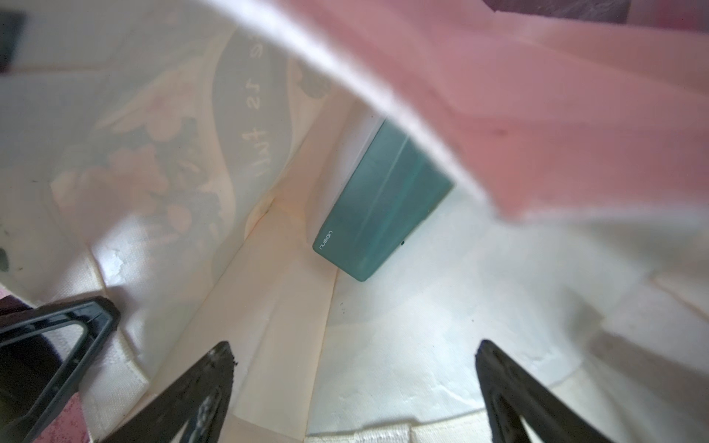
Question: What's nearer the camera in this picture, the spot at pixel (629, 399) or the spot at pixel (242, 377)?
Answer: The spot at pixel (629, 399).

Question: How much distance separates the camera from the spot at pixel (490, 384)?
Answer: About 87 mm.

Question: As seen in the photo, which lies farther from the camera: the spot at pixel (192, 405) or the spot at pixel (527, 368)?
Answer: The spot at pixel (527, 368).

